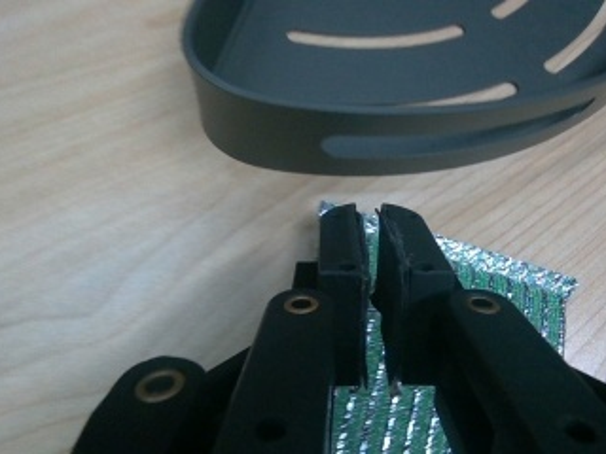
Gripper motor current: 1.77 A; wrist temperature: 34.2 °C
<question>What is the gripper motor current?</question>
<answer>The gripper motor current is 1.77 A.</answer>
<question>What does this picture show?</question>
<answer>It shows a black gripper above a shiny green and silver striped piece, with a dark slotted tray nearby on a light wooden-looking surface.</answer>
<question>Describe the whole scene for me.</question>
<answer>A black two-fingered gripper reaches over a pale wood-grain surface. Beneath its fingers lies a flat piece with green and shiny silver stripes. Beyond it is a dark grey-green tray with rounded edges and slots in its base.</answer>
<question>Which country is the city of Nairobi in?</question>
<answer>Nairobi is in Kenya.</answer>
<question>what is distance between point (336, 195) and the point seen at (506, 279)</question>
<answer>6.8 centimeters</answer>
